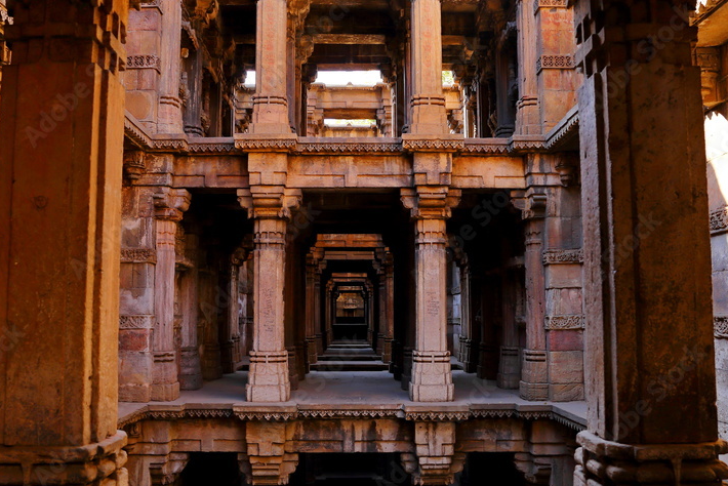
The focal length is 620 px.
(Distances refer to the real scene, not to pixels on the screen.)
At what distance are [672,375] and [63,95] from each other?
325cm

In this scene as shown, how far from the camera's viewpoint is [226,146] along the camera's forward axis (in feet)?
35.0

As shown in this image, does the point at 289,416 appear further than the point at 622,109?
Yes

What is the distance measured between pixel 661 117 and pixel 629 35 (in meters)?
0.44

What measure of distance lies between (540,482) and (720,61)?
683cm

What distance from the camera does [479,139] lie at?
35.9 ft

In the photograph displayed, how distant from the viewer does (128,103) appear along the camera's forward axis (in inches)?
424

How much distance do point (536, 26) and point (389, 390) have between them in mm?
7270

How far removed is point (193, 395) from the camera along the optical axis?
11116 millimetres

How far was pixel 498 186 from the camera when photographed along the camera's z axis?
10.9 metres

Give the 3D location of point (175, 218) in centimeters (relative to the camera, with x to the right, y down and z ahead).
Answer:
(-331, -42, 1085)

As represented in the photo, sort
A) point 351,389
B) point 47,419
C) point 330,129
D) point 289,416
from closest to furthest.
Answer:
point 47,419 < point 289,416 < point 351,389 < point 330,129

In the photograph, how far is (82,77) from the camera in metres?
3.05

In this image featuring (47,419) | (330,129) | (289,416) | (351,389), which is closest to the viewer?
(47,419)

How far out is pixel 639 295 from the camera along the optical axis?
118 inches

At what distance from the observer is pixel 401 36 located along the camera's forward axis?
13652mm

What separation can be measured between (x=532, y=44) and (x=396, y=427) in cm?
717

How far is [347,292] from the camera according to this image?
1521 inches

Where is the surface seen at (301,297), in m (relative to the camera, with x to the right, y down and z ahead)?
(-1.56, 1.38, 15.43)

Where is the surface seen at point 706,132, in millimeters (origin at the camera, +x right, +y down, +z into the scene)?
(4646, -1488, 8507)

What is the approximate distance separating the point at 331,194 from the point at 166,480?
584 centimetres

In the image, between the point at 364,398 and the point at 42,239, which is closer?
the point at 42,239

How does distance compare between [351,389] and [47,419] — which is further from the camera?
[351,389]
